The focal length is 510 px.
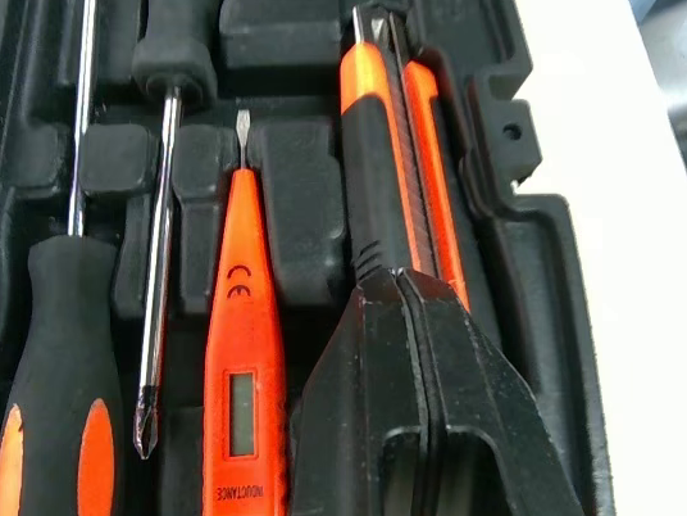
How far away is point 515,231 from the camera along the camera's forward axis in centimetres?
12.0

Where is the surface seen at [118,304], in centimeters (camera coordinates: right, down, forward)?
(-5.2, 1.1, 11.7)

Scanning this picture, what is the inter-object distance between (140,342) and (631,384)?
0.13 meters

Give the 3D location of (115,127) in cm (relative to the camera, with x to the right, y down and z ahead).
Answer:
(-5.7, -3.3, 12.8)

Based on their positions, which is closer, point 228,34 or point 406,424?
point 406,424

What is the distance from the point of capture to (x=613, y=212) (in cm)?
15.1

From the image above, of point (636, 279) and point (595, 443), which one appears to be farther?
point (636, 279)

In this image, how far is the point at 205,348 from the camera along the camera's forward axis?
121 millimetres

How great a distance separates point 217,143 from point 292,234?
0.03 metres

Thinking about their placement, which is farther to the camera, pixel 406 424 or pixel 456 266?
pixel 456 266

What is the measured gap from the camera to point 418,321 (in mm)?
73

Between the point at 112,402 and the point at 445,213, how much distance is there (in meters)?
0.09

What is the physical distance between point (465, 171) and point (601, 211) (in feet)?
0.17

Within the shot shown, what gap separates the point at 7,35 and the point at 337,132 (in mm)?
91

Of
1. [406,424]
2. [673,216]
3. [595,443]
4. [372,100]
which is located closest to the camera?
[406,424]

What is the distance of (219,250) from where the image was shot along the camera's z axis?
0.398 feet

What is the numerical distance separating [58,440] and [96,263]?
0.128ft

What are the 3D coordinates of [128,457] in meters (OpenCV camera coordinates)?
(-0.046, 0.043, 0.109)

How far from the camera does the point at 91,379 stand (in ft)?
0.36

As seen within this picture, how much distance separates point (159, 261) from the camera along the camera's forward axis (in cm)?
11.9

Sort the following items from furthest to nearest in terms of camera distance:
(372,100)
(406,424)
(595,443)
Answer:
1. (372,100)
2. (595,443)
3. (406,424)

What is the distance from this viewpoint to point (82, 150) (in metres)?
0.13

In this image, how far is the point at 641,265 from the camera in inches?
5.74
